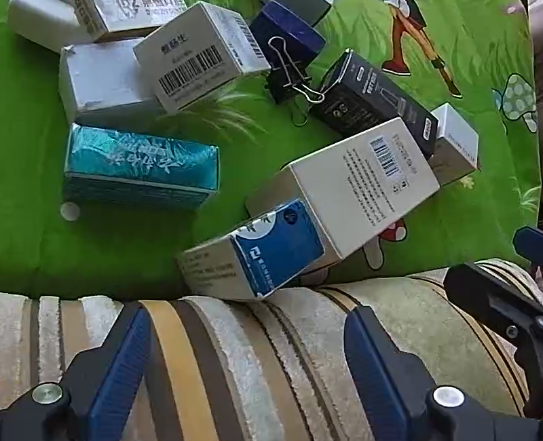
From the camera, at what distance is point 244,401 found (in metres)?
0.124

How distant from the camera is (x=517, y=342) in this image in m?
0.132

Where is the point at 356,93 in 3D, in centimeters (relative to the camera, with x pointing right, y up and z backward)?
(5.3, 7.8, -24.7)

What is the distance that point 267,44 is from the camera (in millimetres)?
262

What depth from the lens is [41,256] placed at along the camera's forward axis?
0.567 ft

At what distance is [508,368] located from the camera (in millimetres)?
201

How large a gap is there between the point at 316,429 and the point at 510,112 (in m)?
0.428

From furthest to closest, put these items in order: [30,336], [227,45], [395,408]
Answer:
1. [227,45]
2. [30,336]
3. [395,408]

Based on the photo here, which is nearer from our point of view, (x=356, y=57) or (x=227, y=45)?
(x=227, y=45)

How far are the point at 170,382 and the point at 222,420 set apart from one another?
0.020 meters

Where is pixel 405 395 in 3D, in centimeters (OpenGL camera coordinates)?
(2.9, -3.7, -8.1)

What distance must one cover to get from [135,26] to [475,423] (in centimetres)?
21.7

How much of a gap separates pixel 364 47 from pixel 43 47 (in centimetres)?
25.6

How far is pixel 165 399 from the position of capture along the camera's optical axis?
11.5 cm

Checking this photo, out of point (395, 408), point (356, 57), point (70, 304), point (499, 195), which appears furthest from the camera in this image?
point (499, 195)

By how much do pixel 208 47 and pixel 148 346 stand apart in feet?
0.407

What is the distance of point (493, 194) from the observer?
362mm

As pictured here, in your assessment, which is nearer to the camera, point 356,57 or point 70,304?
point 70,304

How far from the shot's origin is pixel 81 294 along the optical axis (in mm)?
183

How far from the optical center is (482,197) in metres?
0.349

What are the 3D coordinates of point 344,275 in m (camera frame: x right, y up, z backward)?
(0.044, -0.034, -0.251)

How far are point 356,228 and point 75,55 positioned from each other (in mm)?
158

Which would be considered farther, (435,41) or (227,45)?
(435,41)
